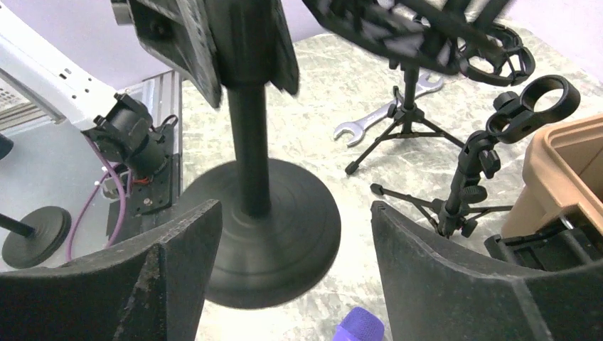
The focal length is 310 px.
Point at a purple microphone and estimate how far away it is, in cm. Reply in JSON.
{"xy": [359, 327], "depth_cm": 31.8}
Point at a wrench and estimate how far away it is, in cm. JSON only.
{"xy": [363, 124], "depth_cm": 53.0}
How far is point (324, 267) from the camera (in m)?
0.178
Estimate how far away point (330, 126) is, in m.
0.548
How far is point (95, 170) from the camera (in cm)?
59.7
